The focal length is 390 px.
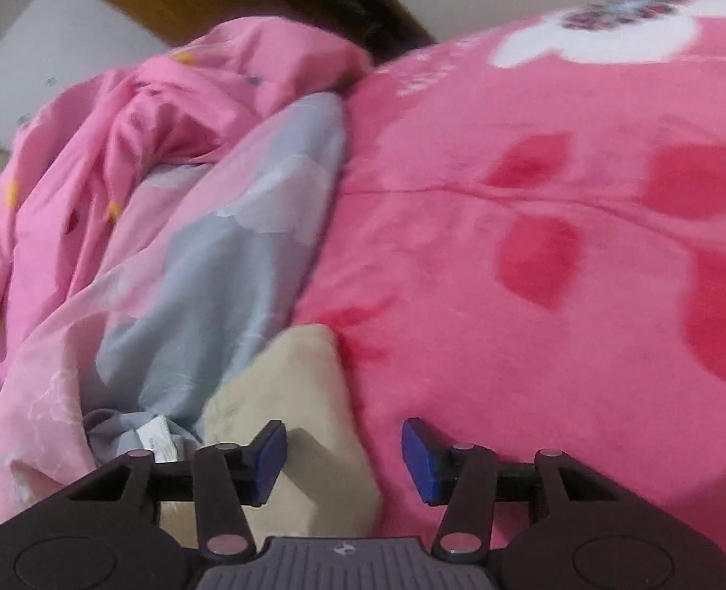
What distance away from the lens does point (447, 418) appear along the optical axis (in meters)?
0.14

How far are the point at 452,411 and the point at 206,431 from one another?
6.10 inches

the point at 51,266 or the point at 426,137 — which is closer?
the point at 426,137

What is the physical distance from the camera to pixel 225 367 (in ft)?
0.79

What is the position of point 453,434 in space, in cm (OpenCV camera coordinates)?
(3.2, 4.7, 12.9)

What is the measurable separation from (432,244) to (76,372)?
249mm

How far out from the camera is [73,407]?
0.21 metres

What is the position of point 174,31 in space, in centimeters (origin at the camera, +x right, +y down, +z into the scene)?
(-83.4, -124.1, 139.6)

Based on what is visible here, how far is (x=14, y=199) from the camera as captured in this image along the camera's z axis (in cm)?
40.3

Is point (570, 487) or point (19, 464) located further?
point (19, 464)

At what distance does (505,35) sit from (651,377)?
33.7cm

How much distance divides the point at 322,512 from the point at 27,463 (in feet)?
0.72

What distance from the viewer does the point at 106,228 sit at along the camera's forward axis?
427mm

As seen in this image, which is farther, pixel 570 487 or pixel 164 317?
pixel 164 317

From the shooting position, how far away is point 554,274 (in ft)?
0.45

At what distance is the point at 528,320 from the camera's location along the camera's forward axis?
0.441 ft

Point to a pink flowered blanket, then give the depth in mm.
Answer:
[562,288], 131 mm

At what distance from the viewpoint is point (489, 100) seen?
24.4 cm
